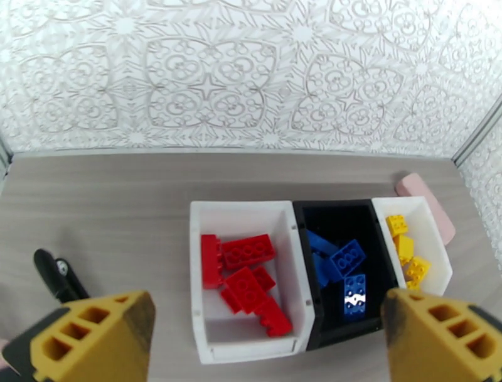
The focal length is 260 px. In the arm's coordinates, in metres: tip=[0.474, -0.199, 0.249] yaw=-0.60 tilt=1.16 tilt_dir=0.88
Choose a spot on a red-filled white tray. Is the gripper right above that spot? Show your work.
Red-filled white tray: pixel (241, 205)
Where the gripper would land: (222, 340)
Offset right in the image ≈ 0.007 m
Offset up in the image ≈ 0.147 m
Image right, in the arm's axes = (cos(yaw), sin(yaw)) = (cos(-0.60), sin(-0.60)) = (0.825, -0.565)
Image up, in the arm's axes = (-sin(yaw), cos(yaw)) = (0.565, 0.825)
Move = offset right × image right + offset up × image up = 0.007 × (0.825, -0.565) + 0.147 × (0.565, 0.825) = (0.089, 0.117) m
New position = tip + move = (0.474, -0.199) + (0.089, 0.117) = (0.563, -0.082) m
Distance to move = √(0.089² + 0.117²) = 0.147 m
Lined up (within 0.02 m)? 0.147 ≥ 0.02, so no
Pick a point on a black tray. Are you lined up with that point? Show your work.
Black tray: pixel (333, 203)
Where the gripper would land: (222, 340)
Offset right in the image ≈ 0.123 m
Offset up in the image ≈ 0.163 m
Image right, in the arm's axes = (cos(yaw), sin(yaw)) = (cos(-0.60), sin(-0.60)) = (0.825, -0.565)
Image up, in the arm's axes = (-sin(yaw), cos(yaw)) = (0.565, 0.825)
Move = offset right × image right + offset up × image up = 0.123 × (0.825, -0.565) + 0.163 × (0.565, 0.825) = (0.194, 0.065) m
New position = tip + move = (0.474, -0.199) + (0.194, 0.065) = (0.668, -0.134) m
Distance to move = √(0.194² + 0.065²) = 0.205 m
Lined up (within 0.02 m)? 0.205 ≥ 0.02, so no
